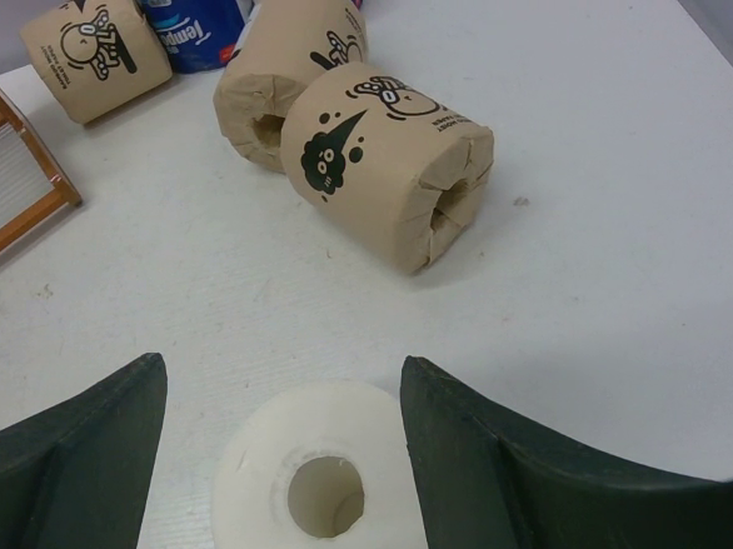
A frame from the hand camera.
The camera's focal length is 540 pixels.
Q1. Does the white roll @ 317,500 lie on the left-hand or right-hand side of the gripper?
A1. right

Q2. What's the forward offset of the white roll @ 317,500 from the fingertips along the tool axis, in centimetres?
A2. 0.8

